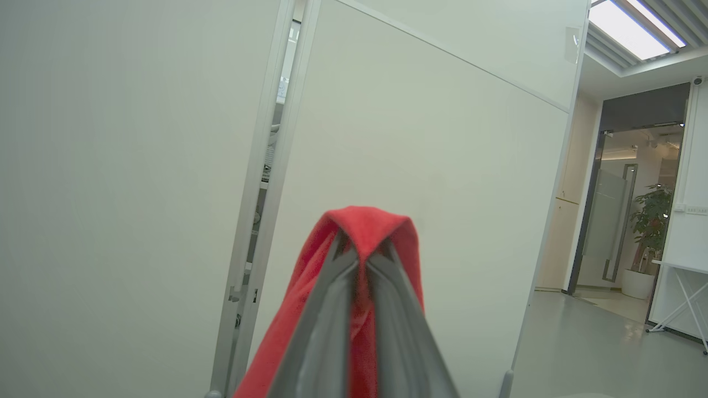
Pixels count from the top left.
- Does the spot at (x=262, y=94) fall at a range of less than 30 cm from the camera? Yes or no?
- No
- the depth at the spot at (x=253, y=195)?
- Close to 63.9 cm.
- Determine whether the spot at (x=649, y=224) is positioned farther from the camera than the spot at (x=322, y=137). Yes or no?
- Yes
